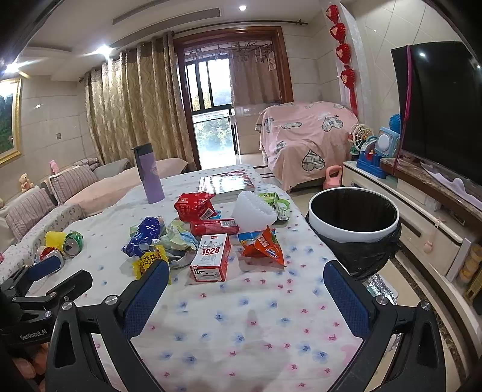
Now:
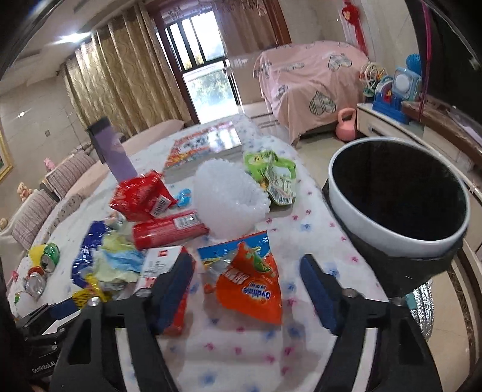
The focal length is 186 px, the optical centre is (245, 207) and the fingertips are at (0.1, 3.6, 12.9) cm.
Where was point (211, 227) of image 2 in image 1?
[243, 227]
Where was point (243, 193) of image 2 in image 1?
[265, 208]
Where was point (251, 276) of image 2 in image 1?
[269, 244]
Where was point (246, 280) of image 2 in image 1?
[267, 246]
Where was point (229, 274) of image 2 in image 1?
[260, 240]
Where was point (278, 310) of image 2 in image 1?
[282, 264]
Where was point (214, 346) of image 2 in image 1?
[249, 280]
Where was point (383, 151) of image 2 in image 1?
[345, 195]
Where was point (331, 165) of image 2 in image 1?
[311, 202]
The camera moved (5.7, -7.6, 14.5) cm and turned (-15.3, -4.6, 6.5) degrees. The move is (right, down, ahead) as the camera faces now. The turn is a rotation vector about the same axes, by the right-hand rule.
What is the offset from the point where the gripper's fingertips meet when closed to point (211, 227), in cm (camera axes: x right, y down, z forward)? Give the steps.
Match in image 1: (243, 227)
Lens distortion: small
Without the rotation = (243, 227) rotated by (15.3, 4.6, -6.5) degrees = (258, 176)
Parallax in y = 176 - 227 = -51 px
Pixels from centre = 176 - 207 = -31 px
Depth = (focal length * move down - pixels from centre * move ahead) / parallax = (186 * (-7.6) - (-31) * 14.5) / (-51) = (-1413.6 - (-449.5)) / (-51) = -964.1 / (-51) = 18.9 cm
Right of the camera = (x - centre x) * depth / focal length = (211 - 245) * 18.9 / 186 = -3.5 cm
Down from the camera = (y - centre y) * depth / focal length = (227 - 207) * 18.9 / 186 = 2.0 cm
Offset = (right, down, depth) - fingertips = (-3.5, 2.0, 18.9) - (0.1, 3.6, 12.9) = (-3.6, -1.6, 6.0) cm
Between the fingers? no
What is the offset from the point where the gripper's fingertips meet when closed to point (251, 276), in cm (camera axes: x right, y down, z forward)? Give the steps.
Match in image 1: (269, 244)
Lens distortion: small
Without the rotation = (269, 244) rotated by (15.3, 4.6, -6.5) degrees = (285, 190)
Parallax in y = 190 - 276 = -86 px
Pixels from centre = 190 - 207 = -17 px
Depth = (focal length * move down - pixels from centre * move ahead) / parallax = (186 * (-7.6) - (-17) * 14.5) / (-86) = (-1413.6 - (-246.5)) / (-86) = -1167.1 / (-86) = 13.6 cm
Right of the camera ≈ 0.4 cm
Down from the camera ≈ 5.3 cm
Offset = (right, down, depth) - fingertips = (0.4, 5.3, 13.6) - (0.1, 3.6, 12.9) = (0.3, 1.7, 0.7) cm
Between the fingers? maybe
